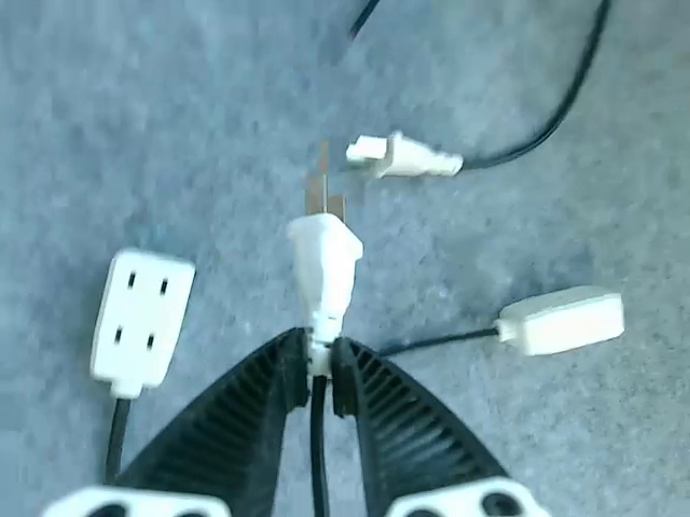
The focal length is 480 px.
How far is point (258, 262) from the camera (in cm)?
21.3
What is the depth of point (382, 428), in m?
0.094
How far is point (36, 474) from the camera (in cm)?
19.7
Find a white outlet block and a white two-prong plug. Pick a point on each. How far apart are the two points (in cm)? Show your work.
White outlet block: at (141, 317), depth: about 18.6 cm
White two-prong plug: at (325, 260), depth: about 13.3 cm
Gap across the image: about 7.7 cm
Depth gap = 18.6 - 13.3 = 5.3 cm
Total distance = sqrt(gap across the image^2 + depth gap^2) = sqrt(7.7^2 + 5.3^2) = 9.3 cm
